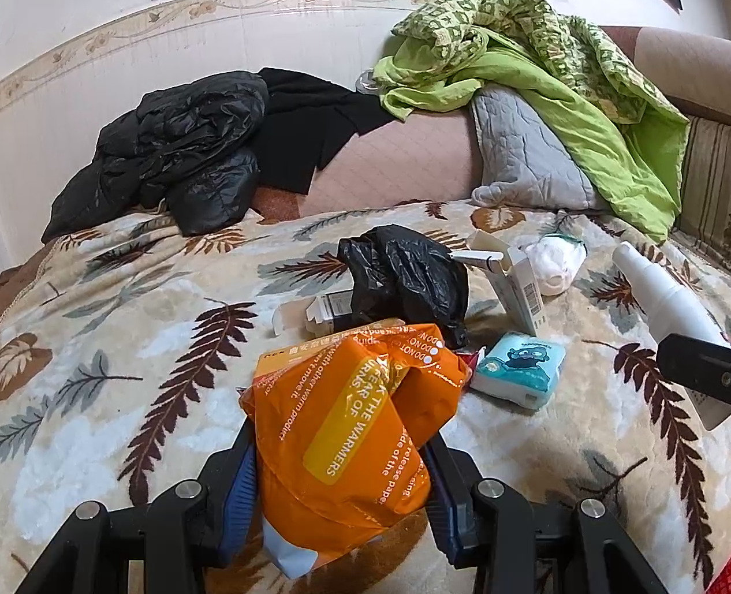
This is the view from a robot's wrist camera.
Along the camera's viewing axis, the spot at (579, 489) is fifteen centimetres out.
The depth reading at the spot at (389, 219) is fifty-seven centimetres.
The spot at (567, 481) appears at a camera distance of sixteen centimetres.
